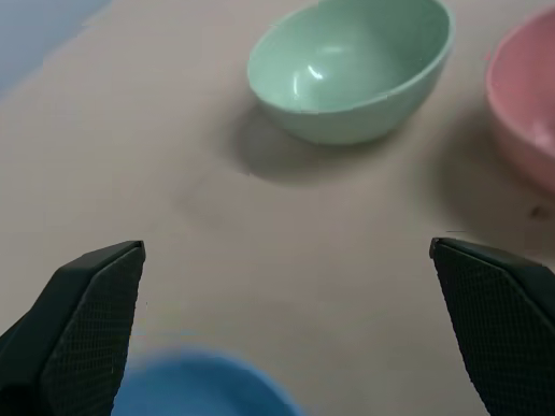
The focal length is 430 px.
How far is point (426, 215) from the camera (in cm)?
23.5
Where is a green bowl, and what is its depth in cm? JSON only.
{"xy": [353, 66], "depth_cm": 32.8}
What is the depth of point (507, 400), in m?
0.073
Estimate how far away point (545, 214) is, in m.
0.211
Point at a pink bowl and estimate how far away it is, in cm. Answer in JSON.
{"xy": [551, 106], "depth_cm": 24.1}
